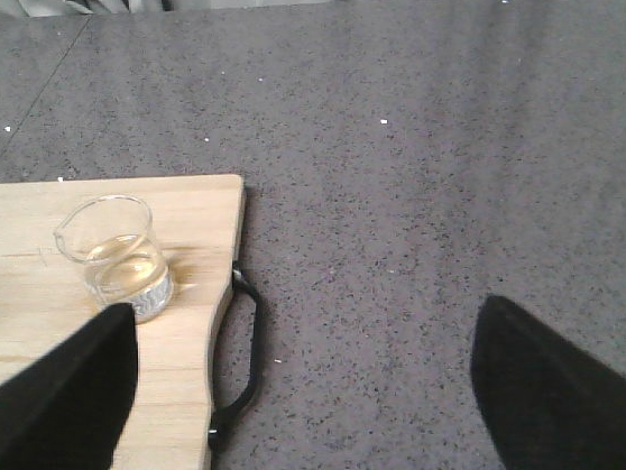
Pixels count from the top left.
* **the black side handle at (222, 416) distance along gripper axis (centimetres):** 12.3
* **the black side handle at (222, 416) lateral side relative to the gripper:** left
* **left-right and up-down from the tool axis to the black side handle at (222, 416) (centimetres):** 4.4 to the left / 13.4 down
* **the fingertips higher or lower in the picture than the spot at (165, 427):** higher
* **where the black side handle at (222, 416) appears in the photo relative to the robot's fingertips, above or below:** below
